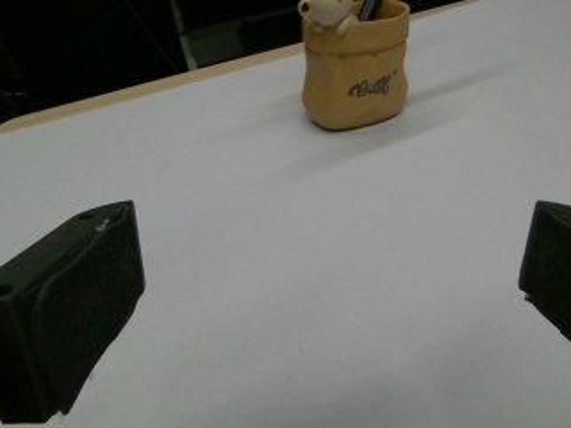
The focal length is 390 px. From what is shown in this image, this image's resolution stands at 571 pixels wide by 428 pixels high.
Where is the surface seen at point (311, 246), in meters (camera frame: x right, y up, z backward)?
(0.014, -0.018, -0.206)

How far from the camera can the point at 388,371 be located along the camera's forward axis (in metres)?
0.148

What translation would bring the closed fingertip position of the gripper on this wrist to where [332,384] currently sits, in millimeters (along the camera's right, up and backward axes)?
(3, -58, -35)

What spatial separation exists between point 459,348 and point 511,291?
1.58 inches

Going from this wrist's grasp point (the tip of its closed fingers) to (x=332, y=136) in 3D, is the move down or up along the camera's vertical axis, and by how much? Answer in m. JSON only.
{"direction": "up", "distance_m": 0.066}

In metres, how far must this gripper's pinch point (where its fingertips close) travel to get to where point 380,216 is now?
0.111

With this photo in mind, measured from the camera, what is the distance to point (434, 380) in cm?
14.3

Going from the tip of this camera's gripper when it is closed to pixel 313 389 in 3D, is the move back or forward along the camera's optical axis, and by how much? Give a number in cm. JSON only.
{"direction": "forward", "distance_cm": 3.4}

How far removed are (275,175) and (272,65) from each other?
0.711 ft

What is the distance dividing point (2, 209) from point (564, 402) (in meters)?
0.329

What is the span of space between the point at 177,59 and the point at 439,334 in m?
1.761

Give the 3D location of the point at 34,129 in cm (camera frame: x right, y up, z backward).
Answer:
(-23.2, 7.9, -37.0)

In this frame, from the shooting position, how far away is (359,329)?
0.539 ft

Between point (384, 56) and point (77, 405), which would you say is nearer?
point (77, 405)

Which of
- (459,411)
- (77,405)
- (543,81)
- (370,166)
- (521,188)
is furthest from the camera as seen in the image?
(543,81)

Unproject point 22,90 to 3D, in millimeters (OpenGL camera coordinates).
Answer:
(-999, 472, -1516)

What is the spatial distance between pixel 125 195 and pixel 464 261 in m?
0.214

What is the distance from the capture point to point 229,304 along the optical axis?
184 mm

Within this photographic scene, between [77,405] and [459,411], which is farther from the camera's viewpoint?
[77,405]

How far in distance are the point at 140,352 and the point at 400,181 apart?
0.562ft

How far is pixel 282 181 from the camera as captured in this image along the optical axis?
0.836 ft

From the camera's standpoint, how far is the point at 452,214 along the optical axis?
8.25 inches

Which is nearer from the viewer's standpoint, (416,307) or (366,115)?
(416,307)

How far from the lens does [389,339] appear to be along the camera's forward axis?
6.24 inches

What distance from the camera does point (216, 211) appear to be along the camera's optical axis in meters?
0.239

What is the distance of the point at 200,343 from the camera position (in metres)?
0.170

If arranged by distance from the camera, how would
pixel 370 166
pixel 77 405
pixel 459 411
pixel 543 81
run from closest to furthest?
pixel 459 411 < pixel 77 405 < pixel 370 166 < pixel 543 81
